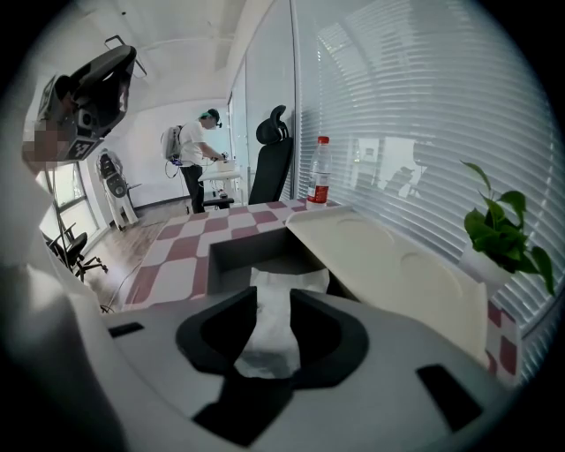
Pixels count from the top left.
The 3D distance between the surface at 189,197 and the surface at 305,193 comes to 351.4 cm.
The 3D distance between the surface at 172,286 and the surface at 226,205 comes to 93.9 cm.
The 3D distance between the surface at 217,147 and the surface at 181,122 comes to 110.9 cm.
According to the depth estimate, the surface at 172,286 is 16.4 cm from the camera.
